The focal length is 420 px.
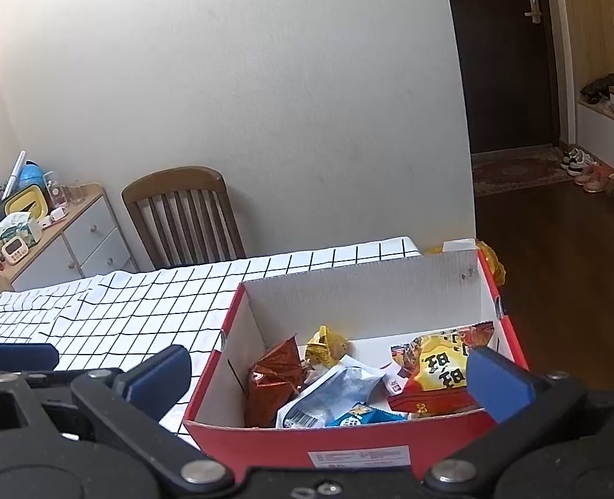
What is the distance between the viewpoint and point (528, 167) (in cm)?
249.2

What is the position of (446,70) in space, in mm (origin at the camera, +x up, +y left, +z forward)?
(541, -414, 1151)

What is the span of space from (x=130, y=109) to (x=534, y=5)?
260.7cm

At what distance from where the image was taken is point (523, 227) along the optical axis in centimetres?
196.3

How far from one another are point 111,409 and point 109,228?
153.1 centimetres

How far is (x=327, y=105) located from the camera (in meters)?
1.242

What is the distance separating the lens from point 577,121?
2417mm

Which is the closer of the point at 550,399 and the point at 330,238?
the point at 550,399

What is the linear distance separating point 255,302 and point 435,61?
0.999 m

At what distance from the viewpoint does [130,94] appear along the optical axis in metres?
1.257

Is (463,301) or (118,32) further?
(118,32)

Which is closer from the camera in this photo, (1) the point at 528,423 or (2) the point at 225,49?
(1) the point at 528,423

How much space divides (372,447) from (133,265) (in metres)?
1.451

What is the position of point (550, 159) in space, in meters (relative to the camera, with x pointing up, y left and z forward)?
(0.623, -1.656, 2.511)

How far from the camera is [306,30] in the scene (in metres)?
1.132

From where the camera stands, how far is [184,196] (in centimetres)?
140.3

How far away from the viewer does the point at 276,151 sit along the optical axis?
132.9 centimetres

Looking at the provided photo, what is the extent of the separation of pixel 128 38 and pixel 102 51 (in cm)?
10.9

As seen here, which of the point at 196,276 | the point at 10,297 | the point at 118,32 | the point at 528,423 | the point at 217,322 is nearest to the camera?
the point at 528,423

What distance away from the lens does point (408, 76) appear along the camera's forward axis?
1174 millimetres

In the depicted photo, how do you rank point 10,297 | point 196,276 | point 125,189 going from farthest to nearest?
point 125,189 → point 10,297 → point 196,276

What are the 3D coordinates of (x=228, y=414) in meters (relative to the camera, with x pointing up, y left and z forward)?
(-0.161, 0.078, 0.391)

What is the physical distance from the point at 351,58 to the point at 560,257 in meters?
1.284
